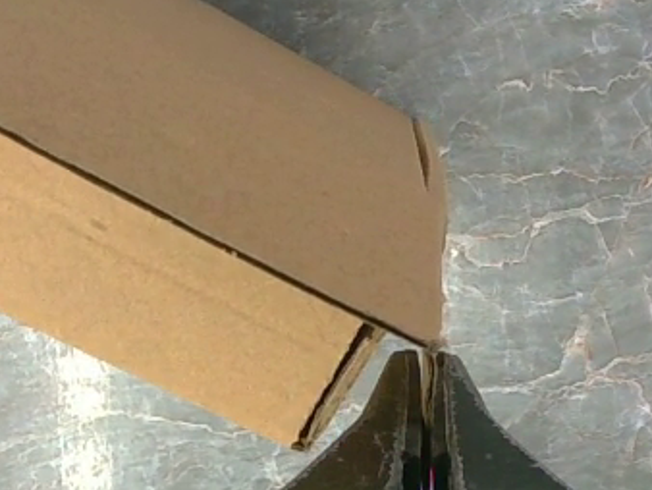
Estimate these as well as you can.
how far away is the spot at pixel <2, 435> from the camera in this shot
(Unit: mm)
The spot at pixel <2, 435> sits about 353 millimeters away.

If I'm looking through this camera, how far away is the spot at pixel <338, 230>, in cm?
The depth is 17.5 centimeters.

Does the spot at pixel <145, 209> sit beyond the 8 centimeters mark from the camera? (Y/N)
Y

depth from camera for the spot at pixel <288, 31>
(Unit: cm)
32.7 centimeters.

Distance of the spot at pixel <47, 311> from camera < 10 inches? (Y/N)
Y

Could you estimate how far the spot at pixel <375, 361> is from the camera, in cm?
The spot at pixel <375, 361> sits about 34.2 centimeters away.

